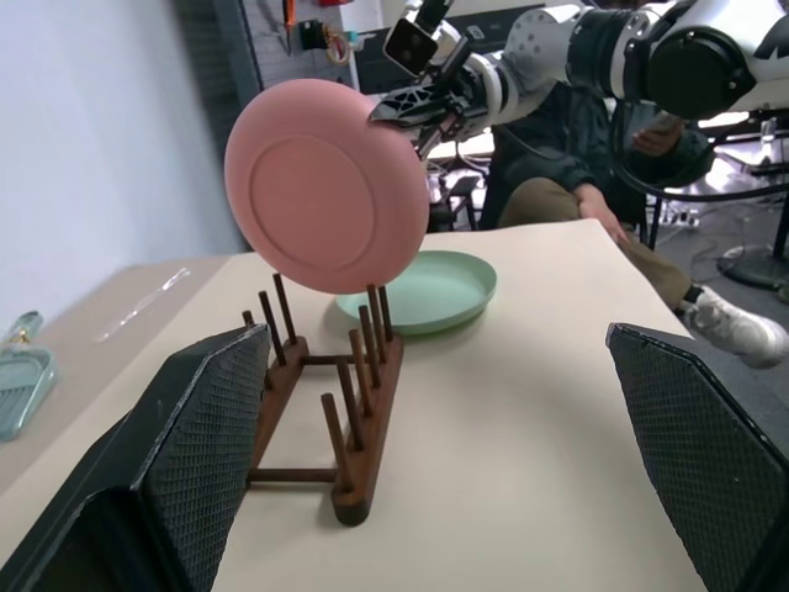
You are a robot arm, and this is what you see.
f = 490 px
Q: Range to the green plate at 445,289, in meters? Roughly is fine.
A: about 0.58 m
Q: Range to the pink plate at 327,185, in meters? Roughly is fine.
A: about 0.38 m
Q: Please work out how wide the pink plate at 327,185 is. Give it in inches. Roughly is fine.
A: about 7 in
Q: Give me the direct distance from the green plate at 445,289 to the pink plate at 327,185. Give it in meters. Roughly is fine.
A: about 0.24 m
